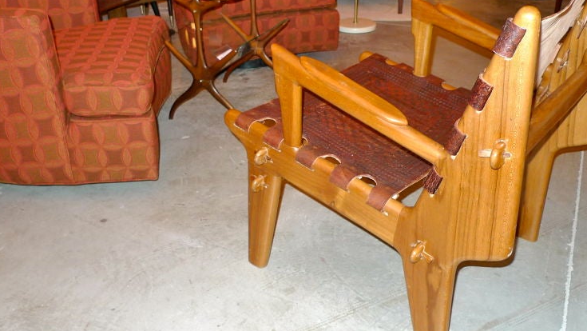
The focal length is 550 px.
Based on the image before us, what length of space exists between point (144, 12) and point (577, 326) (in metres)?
3.46

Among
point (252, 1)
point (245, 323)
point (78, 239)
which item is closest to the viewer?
point (245, 323)

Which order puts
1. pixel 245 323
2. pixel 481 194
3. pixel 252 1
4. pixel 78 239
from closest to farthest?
pixel 481 194 < pixel 245 323 < pixel 78 239 < pixel 252 1

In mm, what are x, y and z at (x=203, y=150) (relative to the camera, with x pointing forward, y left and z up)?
(2377, 391, 64)

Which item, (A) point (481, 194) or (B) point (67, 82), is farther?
(B) point (67, 82)

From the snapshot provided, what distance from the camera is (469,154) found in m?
1.02

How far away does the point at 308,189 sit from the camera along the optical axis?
141 cm

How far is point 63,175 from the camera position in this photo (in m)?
2.03

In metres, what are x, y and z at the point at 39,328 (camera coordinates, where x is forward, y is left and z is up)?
(1.55, 0.72, -0.46)

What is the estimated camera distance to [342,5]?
4.33 m

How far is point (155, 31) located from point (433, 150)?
67.5 inches

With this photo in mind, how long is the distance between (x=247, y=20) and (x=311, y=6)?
1.29 feet

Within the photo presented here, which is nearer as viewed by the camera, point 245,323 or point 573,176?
point 245,323

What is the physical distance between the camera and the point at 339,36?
3702 mm

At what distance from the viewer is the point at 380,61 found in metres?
1.78

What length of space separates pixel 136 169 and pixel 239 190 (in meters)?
0.40

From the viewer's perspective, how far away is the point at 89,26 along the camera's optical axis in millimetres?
2440

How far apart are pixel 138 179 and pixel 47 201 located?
349mm

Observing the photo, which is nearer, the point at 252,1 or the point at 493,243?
the point at 493,243

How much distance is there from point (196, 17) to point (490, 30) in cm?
140

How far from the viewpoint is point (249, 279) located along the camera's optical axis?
170 cm

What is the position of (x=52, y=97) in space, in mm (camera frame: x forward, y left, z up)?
(1879, 824, 231)

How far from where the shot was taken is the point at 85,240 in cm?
187
